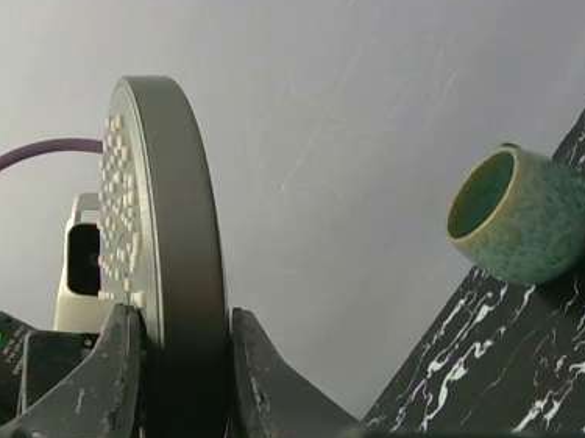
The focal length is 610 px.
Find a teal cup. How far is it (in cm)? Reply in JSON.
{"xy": [524, 211], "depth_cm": 46.5}
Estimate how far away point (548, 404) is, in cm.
43.9
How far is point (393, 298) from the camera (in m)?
0.710
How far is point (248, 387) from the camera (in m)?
0.091
